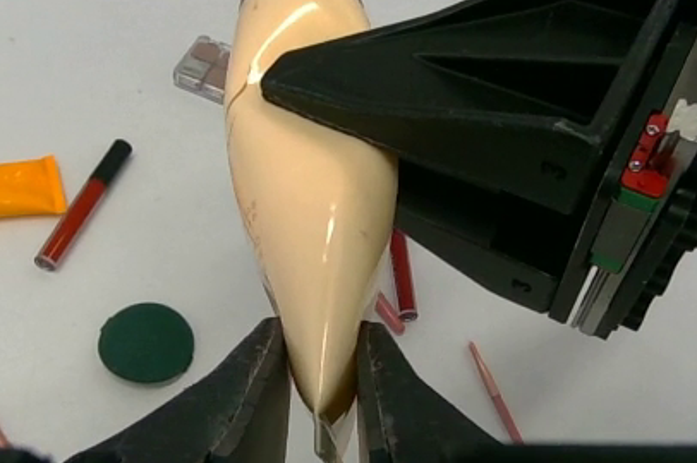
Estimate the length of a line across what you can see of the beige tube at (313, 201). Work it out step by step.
Real span ≈ 3.4 cm
Endpoints: (243, 215), (394, 186)
Span in pixels = √((394 - 243)² + (215 - 186)²) = 154 px
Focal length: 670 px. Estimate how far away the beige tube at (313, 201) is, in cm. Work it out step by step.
Depth = focal length × real span / span in pixels = 670 × 3.4 / 154 = 14.8 cm
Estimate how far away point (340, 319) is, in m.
0.129
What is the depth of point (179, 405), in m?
0.095
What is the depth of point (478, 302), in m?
0.458
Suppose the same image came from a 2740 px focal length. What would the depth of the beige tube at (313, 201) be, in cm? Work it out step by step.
Depth = focal length × real span / span in pixels = 2740 × 3.4 / 154 = 60.5 cm
